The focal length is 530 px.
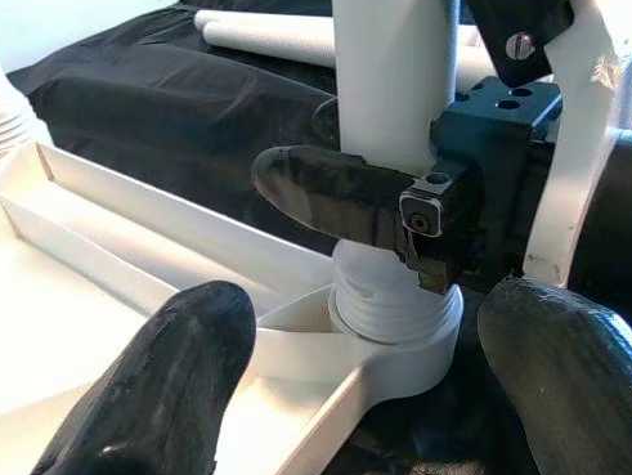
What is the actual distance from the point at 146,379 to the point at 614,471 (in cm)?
5.8

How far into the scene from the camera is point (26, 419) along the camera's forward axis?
0.655ft

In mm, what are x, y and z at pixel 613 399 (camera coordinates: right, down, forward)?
(37, 20, 63)

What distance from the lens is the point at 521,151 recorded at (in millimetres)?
120

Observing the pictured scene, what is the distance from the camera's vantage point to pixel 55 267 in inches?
10.92

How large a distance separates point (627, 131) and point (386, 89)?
5.9cm

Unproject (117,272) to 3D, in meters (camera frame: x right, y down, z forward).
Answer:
(-0.093, 0.016, 0.248)

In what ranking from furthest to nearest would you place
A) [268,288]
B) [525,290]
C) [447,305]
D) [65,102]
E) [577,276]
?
1. [65,102]
2. [268,288]
3. [447,305]
4. [577,276]
5. [525,290]

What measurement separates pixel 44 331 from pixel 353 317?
15.4 cm

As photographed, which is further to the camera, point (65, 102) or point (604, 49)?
point (65, 102)

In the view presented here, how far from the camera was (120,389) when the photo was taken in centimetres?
6.5

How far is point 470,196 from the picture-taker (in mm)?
129

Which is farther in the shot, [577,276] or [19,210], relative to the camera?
[19,210]

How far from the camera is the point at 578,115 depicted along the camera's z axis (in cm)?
10.6

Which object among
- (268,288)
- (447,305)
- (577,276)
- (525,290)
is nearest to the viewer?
(525,290)

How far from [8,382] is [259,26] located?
39.6cm

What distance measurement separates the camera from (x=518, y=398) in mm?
87

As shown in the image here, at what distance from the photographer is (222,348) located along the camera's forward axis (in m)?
0.08

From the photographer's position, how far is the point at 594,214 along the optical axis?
0.12 m

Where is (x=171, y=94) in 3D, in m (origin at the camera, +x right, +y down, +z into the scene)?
(-0.115, -0.115, 0.425)

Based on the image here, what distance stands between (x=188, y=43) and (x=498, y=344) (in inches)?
21.27

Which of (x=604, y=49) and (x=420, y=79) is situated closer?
(x=604, y=49)

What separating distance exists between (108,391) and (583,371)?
61 mm
